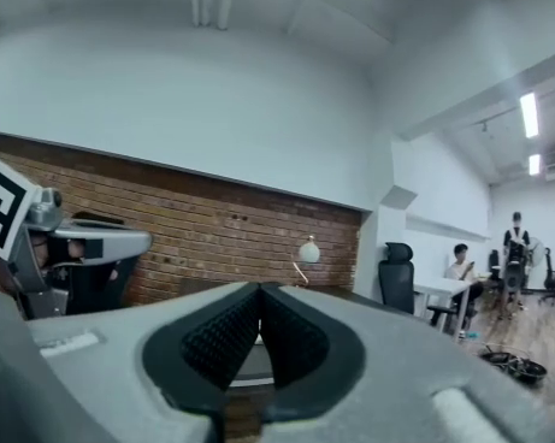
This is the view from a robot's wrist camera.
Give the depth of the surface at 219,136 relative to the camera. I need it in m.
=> Approx. 1.064 metres.
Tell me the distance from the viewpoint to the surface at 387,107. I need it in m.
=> Approx. 1.479 metres.
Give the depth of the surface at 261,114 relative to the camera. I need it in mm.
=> Approx. 1175 millimetres.
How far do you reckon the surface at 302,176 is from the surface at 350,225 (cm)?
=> Approx. 69.6 centimetres.
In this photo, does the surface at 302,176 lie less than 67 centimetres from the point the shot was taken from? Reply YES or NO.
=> NO.
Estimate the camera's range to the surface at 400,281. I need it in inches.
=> Approx. 53.0 inches.
